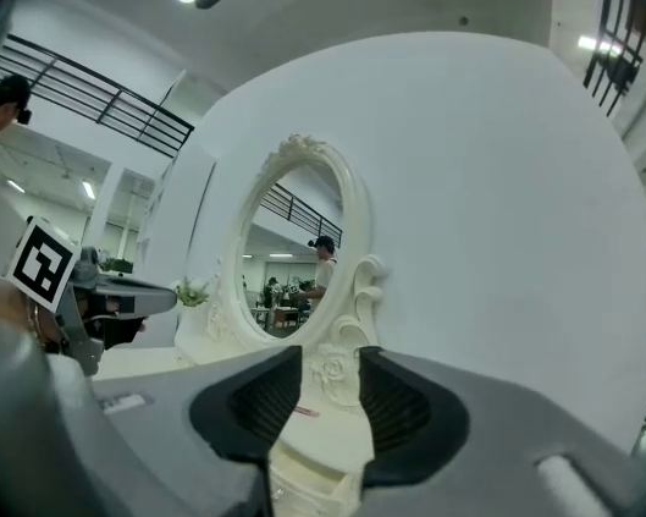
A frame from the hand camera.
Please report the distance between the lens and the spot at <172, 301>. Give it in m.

0.202 m

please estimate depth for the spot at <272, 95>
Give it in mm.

931 mm

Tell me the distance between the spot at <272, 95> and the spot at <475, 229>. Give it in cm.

132.8 cm

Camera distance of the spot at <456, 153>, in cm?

33.2 cm

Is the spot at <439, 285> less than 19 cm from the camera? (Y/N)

N

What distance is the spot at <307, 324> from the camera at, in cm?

40.5 cm

